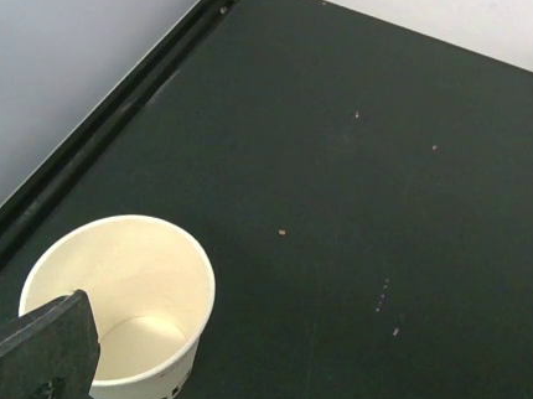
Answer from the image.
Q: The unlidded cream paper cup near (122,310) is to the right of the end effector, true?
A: no
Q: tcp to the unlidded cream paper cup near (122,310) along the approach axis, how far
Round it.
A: Still 0.16 meters.
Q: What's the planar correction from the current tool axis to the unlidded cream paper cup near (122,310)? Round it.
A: It's 0.13 meters left and 0.15 meters down in the gripper's frame.
